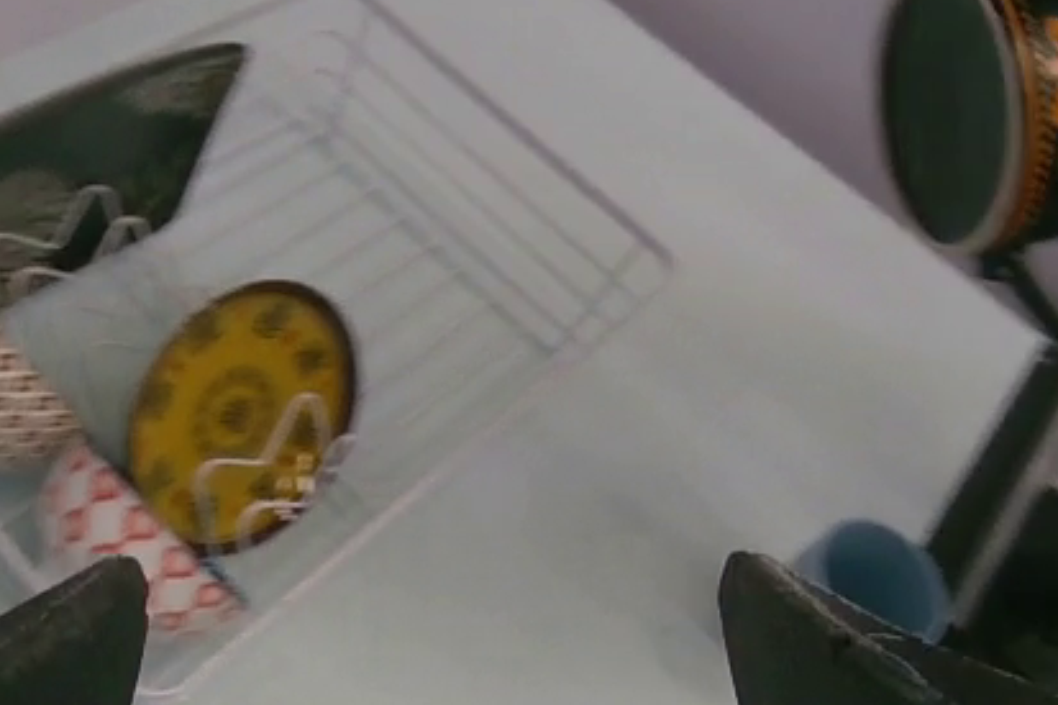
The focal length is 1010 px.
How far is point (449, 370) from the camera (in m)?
0.651
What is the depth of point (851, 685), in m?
0.099
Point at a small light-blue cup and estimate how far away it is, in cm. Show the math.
Position in the image: (859, 560)
Edges: (820, 538), (948, 608)
Size in the image = √((948 - 820)² + (608 - 538)²) = 146 px
True size ≈ 7.7 cm
Distance from the camera = focal length · true size / size in the image = 1010 · 7.7 / 146 = 53.3 cm
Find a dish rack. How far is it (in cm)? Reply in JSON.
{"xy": [365, 175], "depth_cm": 71.6}
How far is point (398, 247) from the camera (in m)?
0.692
